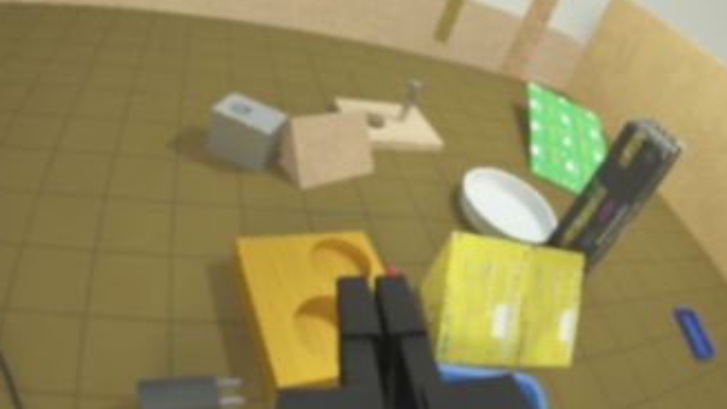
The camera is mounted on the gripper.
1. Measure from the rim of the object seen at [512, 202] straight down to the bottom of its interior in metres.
0.020
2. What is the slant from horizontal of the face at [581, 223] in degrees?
90
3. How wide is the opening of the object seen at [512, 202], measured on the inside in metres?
0.110
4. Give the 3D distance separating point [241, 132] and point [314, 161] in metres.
0.075
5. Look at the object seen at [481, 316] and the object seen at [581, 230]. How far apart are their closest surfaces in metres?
0.015
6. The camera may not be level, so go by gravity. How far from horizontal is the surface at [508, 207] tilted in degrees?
1
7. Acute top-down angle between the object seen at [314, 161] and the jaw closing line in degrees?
34
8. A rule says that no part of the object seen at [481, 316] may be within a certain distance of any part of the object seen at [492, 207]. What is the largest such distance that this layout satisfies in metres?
0.056
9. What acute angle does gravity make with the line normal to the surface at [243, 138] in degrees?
90
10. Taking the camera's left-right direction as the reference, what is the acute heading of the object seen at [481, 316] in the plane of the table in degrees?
6
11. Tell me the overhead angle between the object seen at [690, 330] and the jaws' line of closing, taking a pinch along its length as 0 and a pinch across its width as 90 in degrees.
89
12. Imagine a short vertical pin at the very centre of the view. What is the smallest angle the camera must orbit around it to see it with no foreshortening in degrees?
37
